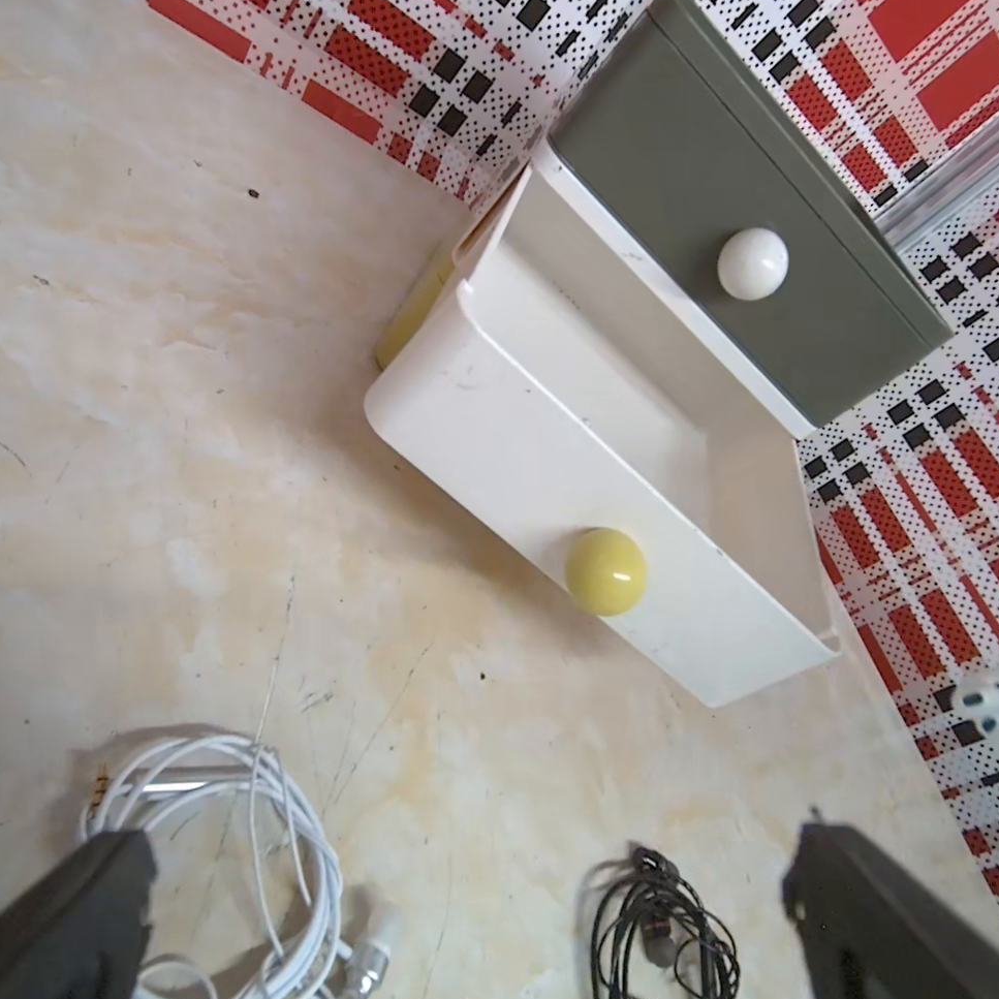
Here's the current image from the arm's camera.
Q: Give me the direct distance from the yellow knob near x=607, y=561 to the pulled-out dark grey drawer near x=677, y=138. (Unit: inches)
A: 6.9 in.
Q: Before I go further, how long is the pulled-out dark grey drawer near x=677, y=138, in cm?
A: 19.0 cm.
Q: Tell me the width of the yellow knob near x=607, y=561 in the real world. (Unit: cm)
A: 2.7 cm.
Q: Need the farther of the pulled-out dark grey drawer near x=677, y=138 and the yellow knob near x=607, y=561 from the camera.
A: The pulled-out dark grey drawer.
